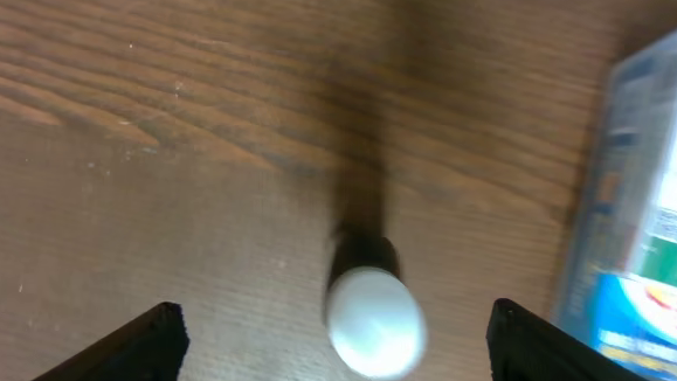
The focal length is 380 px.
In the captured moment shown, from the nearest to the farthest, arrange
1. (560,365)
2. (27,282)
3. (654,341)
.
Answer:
(560,365), (654,341), (27,282)

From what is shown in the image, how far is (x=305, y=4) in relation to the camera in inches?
9.13

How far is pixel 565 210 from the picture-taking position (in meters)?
0.233

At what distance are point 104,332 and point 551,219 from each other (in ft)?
0.912

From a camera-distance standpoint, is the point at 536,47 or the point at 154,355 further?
the point at 536,47

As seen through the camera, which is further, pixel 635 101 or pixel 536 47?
pixel 536 47

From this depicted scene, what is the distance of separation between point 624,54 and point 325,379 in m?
0.271

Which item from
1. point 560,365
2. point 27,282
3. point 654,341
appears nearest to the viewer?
point 560,365

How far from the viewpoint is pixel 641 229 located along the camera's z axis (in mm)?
180

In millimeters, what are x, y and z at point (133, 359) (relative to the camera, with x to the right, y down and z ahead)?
(-39, 32, 71)

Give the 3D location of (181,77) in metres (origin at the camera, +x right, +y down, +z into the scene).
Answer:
(-0.096, -0.069, 0.228)

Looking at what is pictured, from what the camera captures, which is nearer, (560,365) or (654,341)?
(560,365)

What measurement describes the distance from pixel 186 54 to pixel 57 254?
14.4 cm

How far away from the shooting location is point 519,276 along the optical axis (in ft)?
0.759

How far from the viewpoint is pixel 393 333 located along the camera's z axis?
0.388 feet

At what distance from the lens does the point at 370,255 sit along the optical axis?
22.7cm

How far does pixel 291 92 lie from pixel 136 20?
10.7 cm

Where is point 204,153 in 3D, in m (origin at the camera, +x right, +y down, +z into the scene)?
(-0.082, -0.022, 0.228)

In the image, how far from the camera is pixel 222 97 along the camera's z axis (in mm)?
229

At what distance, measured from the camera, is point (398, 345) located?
11.8 cm

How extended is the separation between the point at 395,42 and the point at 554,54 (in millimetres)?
99

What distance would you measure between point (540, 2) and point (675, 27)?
8.4 cm

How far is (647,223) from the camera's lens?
179 mm
